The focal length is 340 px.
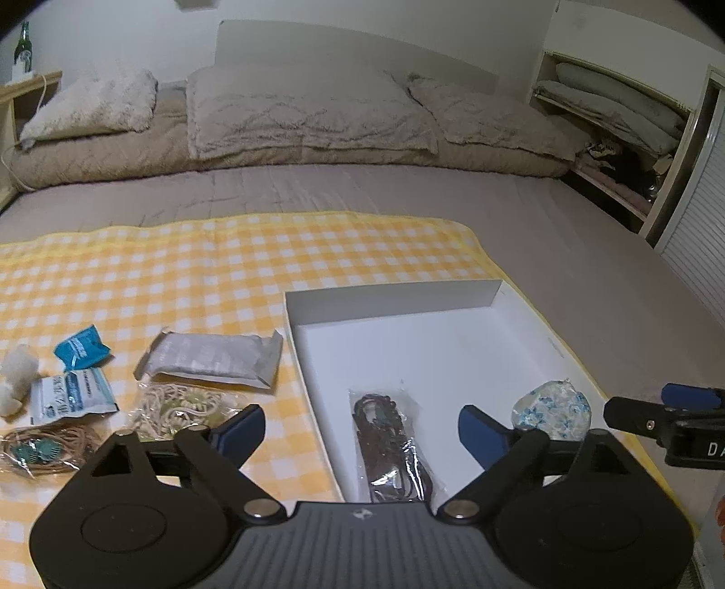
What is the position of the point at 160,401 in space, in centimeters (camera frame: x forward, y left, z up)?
(25.1, 17.4, -6.1)

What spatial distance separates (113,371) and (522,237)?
80.7cm

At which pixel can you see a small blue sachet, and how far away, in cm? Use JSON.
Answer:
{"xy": [81, 351], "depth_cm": 27.1}

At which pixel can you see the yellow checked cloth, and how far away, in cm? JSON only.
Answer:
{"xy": [226, 272], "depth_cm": 43.3}

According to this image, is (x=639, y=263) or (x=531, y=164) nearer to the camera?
(x=639, y=263)

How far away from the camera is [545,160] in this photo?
3.499ft

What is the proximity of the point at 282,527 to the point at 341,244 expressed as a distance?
0.50 m

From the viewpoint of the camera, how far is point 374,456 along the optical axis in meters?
0.27

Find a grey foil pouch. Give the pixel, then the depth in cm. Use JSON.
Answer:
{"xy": [213, 358], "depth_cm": 30.7}

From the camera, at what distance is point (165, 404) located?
250 mm

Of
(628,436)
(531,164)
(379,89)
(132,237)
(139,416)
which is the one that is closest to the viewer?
(139,416)

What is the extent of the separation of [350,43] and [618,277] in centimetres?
113.0

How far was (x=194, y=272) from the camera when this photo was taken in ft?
1.38

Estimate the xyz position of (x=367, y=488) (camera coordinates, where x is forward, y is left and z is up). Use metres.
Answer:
(0.246, -0.004, -0.124)

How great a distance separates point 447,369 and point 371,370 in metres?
0.09

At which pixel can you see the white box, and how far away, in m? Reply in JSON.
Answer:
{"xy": [494, 294], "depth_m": 0.472}

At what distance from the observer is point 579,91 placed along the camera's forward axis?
37.05 inches

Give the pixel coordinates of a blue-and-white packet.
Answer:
(72,394)

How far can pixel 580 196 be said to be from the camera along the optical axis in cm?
109.7

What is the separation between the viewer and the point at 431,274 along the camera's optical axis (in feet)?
1.70

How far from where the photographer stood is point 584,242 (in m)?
0.77

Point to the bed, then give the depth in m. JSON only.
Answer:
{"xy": [566, 235], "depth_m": 0.766}

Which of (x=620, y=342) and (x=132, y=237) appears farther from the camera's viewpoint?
(x=620, y=342)
